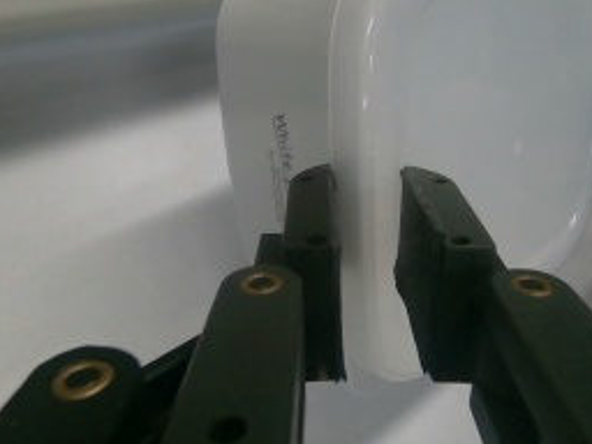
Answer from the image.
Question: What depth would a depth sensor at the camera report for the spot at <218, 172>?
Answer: I'd estimate 20.1 cm.

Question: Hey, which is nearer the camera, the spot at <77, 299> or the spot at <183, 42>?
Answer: The spot at <77, 299>, by the look of it.

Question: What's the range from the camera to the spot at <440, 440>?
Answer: That's 17.9 cm.

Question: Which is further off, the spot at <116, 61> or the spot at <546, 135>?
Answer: The spot at <116, 61> sits farther back.

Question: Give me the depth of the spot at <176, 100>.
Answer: The camera is 21.0 cm from the spot at <176, 100>.

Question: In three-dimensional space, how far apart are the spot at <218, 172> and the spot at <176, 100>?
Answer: It's about 3.7 cm.

